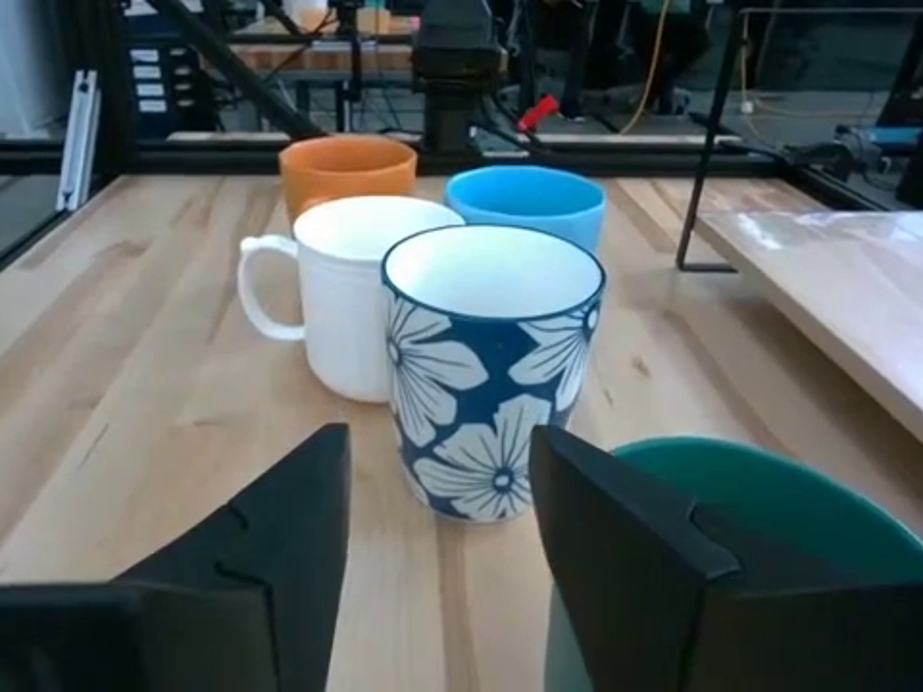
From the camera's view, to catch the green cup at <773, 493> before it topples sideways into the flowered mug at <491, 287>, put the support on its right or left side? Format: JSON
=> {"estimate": "left"}
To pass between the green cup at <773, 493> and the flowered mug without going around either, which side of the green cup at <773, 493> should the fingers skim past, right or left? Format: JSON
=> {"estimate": "left"}
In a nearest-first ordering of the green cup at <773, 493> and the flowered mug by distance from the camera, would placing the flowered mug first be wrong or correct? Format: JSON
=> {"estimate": "wrong"}
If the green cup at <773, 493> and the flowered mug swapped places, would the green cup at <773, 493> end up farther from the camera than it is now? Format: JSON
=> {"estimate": "yes"}
